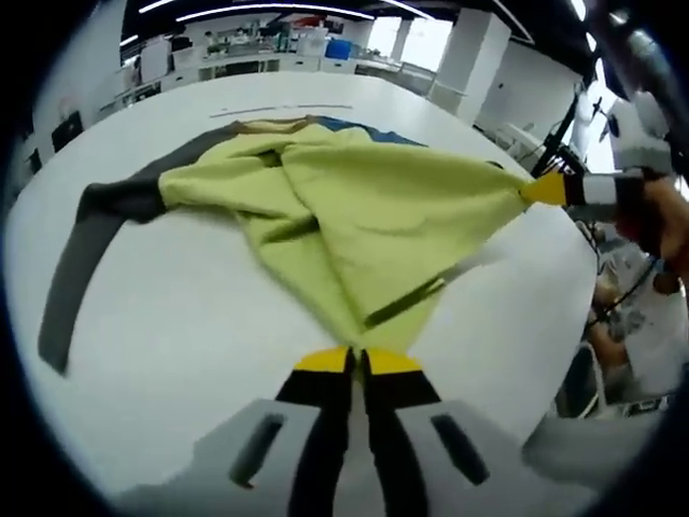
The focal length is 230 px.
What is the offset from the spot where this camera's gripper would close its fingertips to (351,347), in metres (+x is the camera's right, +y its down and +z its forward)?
(0.001, -0.002, -0.012)

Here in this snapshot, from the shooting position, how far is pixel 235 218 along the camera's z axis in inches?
6.55

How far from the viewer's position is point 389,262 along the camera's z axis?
0.15 meters

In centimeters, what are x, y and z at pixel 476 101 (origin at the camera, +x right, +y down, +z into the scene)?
(227.2, -285.8, 309.7)

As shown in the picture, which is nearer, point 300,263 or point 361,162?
point 300,263

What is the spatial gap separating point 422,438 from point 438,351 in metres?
0.09

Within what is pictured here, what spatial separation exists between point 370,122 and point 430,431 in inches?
17.14

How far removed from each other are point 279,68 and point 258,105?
6.223 feet

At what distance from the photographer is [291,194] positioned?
0.607ft

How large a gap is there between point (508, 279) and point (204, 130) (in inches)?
17.94

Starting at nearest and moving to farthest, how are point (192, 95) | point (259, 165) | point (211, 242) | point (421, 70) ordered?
point (211, 242) < point (259, 165) < point (192, 95) < point (421, 70)

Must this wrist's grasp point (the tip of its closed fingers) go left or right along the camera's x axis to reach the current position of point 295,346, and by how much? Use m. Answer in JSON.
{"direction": "left", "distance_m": 0.031}

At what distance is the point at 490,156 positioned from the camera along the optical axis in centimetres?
43.3

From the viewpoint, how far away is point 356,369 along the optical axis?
0.369ft

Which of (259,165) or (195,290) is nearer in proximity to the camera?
(195,290)

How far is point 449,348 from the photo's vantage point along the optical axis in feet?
0.44

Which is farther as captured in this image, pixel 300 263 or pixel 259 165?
pixel 259 165

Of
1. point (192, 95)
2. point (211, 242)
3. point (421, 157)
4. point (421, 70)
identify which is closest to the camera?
point (211, 242)

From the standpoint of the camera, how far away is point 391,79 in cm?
219.8

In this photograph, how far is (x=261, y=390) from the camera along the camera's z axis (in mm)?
98

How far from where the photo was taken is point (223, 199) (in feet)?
0.52

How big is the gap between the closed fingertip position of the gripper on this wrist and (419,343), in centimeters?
4.5

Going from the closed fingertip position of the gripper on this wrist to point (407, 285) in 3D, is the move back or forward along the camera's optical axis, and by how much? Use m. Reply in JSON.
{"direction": "forward", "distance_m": 0.021}

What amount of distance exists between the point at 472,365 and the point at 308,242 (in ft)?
0.48

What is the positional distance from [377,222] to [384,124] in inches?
12.02

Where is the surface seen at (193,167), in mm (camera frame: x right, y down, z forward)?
(-154, -83, 165)

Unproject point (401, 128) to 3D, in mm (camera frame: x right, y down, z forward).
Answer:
(87, -239, 379)
